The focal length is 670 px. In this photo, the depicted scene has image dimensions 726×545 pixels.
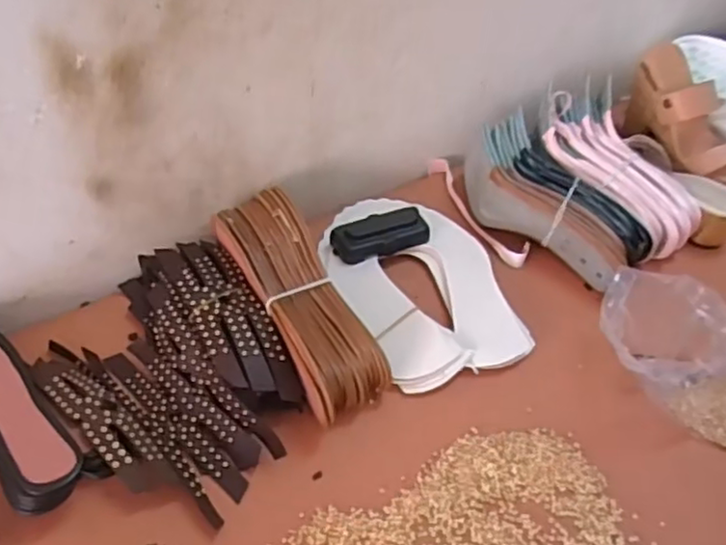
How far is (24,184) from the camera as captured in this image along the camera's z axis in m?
0.563

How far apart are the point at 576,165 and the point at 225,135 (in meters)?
0.395

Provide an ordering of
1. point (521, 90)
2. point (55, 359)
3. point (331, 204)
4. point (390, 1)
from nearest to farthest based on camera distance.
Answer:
1. point (55, 359)
2. point (390, 1)
3. point (331, 204)
4. point (521, 90)

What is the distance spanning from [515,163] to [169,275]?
0.395 metres

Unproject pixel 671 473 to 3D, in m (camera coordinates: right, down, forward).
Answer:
(0.264, 0.174, 0.598)

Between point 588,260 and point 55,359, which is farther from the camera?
point 588,260

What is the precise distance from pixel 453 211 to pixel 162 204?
0.347 metres

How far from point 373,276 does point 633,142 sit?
0.399 meters

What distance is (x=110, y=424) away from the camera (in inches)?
21.38

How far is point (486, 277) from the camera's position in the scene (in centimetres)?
72.1

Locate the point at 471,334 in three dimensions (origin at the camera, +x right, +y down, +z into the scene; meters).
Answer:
(0.105, 0.061, 0.668)

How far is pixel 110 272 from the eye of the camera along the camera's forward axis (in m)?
0.671

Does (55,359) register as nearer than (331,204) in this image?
Yes

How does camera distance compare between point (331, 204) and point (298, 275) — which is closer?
point (298, 275)

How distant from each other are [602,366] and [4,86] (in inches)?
22.66

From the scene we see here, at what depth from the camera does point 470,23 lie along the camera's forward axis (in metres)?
0.764

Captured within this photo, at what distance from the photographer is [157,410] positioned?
1.924ft

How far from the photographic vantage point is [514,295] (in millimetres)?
715

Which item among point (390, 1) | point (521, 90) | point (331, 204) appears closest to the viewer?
point (390, 1)

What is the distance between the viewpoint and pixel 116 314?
666 millimetres

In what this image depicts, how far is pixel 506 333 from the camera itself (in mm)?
671

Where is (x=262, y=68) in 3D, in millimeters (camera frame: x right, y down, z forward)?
(-96, -192, 636)

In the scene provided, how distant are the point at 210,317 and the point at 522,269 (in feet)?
1.139
